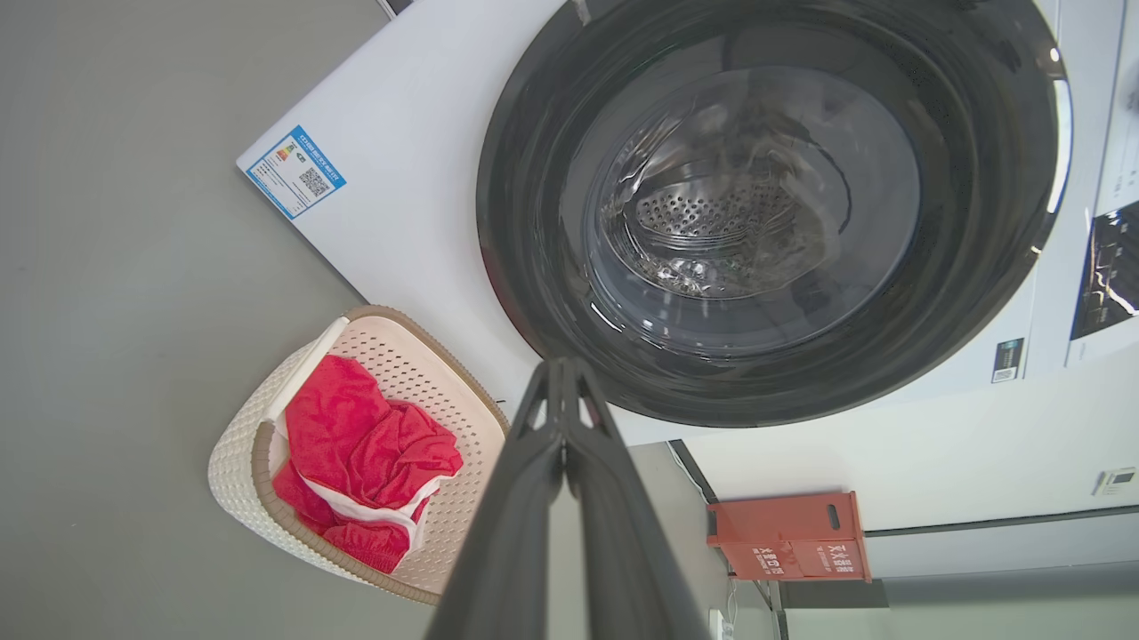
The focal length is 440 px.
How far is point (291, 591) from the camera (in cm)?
43.8
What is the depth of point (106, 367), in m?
0.364
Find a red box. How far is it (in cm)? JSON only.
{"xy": [787, 534], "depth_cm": 161.1}
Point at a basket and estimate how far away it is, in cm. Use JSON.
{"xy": [240, 480], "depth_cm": 35.6}
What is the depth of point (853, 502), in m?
1.576
